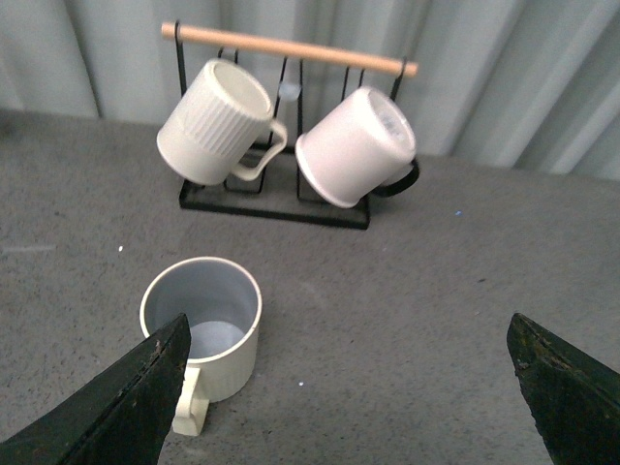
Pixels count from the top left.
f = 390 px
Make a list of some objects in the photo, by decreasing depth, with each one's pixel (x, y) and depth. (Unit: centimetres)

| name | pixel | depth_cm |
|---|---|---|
| black mug rack | [281, 192] | 49.0 |
| white mug | [203, 139] | 35.4 |
| white mug | [366, 143] | 34.7 |
| white mug | [221, 301] | 33.8 |

